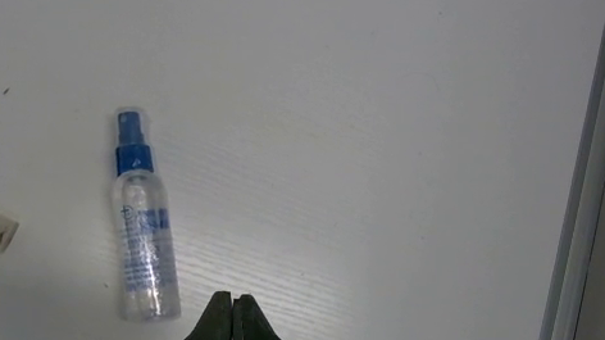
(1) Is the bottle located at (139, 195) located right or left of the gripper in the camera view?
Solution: Left.
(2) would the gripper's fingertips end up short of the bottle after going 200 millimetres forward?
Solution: No.
